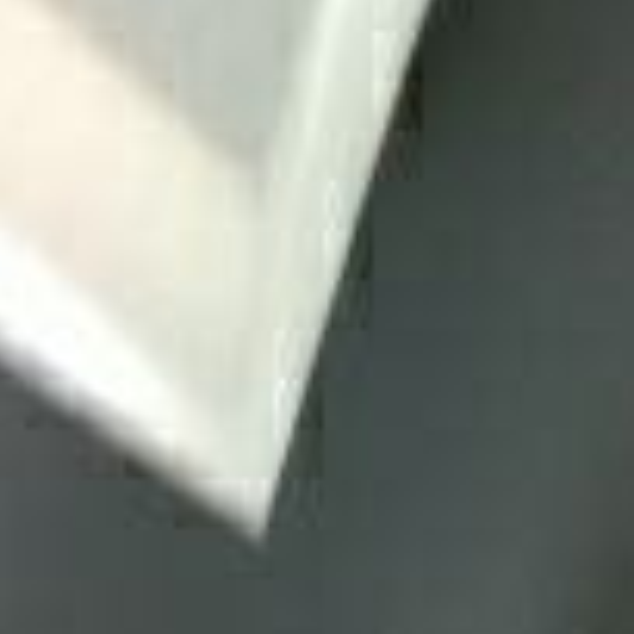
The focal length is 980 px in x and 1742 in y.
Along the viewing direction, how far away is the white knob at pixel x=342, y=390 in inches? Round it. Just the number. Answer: not in frame
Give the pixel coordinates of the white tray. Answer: x=52, y=21
